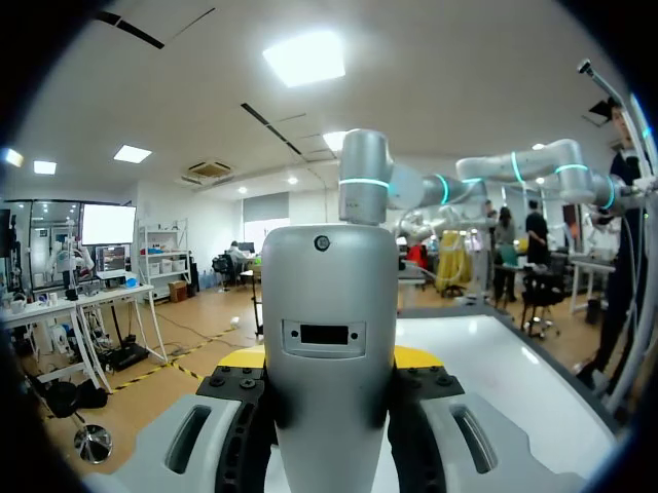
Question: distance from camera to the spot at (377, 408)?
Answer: 7 cm

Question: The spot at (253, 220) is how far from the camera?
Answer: 549 cm

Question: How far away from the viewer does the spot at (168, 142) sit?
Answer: 208 cm

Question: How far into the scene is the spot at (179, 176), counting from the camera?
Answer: 340 cm

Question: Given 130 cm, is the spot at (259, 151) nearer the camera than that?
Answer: no

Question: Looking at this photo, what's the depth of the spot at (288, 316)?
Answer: 7 cm

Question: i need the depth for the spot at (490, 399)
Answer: 22 cm

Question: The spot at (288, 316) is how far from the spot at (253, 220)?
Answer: 590 cm

